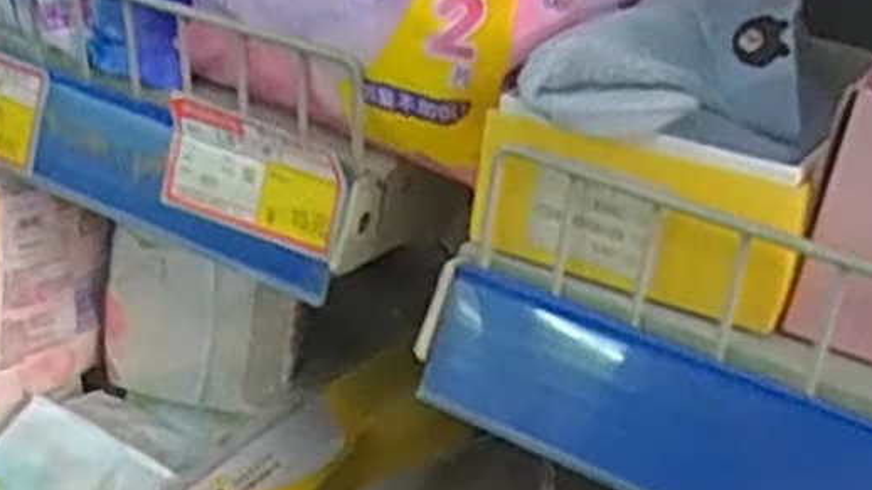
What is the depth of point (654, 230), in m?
0.30
